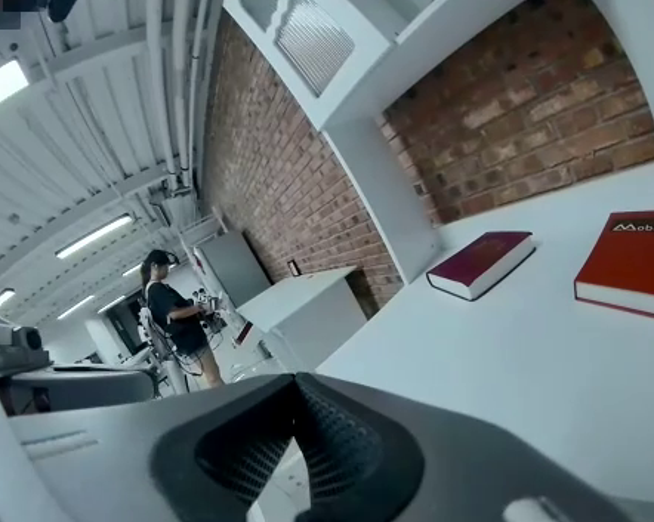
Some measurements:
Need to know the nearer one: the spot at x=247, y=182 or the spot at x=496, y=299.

Going with the spot at x=496, y=299.

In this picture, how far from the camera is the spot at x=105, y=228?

The camera is 2.06 m from the spot at x=105, y=228.

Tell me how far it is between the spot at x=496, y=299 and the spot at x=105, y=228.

About 3.61 m apart.

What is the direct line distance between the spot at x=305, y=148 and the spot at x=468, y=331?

Estimated: 1.07 m.

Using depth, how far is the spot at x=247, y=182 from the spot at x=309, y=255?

approx 0.84 m

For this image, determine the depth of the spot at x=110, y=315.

Roughly 3.20 m from the viewpoint.

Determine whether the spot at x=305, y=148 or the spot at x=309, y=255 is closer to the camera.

The spot at x=305, y=148.

